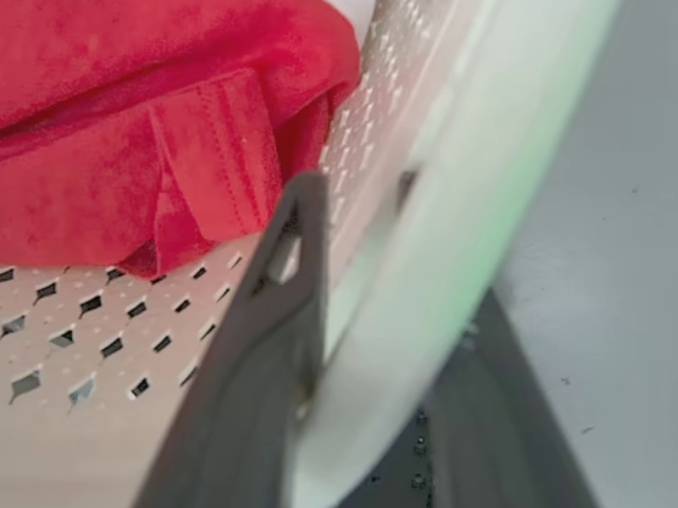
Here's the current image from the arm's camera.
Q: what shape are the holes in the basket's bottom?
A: They're mostly small diamond-shaped cutouts.
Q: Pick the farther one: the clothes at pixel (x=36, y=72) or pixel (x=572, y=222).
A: pixel (x=572, y=222)
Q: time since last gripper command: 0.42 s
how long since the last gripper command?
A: 0.42 s
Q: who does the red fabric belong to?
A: Can't tell who owns it from a photo.
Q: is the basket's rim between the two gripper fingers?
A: Yes, it is.
